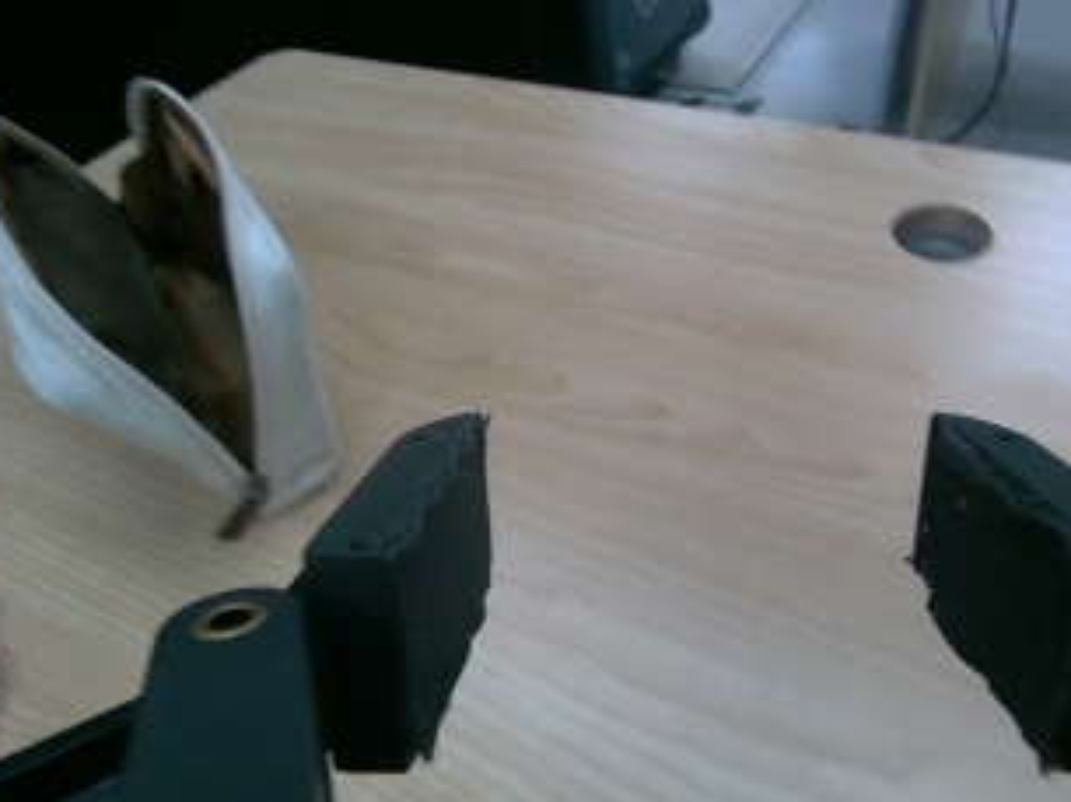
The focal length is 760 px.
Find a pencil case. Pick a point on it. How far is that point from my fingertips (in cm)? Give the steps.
Where the fingertips would meet: at (702, 464), depth ≈ 11.2 cm
Pencil case: at (187, 236), depth ≈ 40.2 cm
Ahead = object depth − fingertip depth = 40.2 − 11.2 = 29.0 cm
Right of the fingertips ≈ -25.1 cm
Down from the fingertips ≈ -10.4 cm
Total distance = √(ahead² + right² + down²) = √(29.0² + (-25.1)² + (-10.4)²) = 39.7 cm
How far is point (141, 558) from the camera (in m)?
0.302
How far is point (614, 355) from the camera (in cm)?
35.2
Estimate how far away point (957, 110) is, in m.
1.637
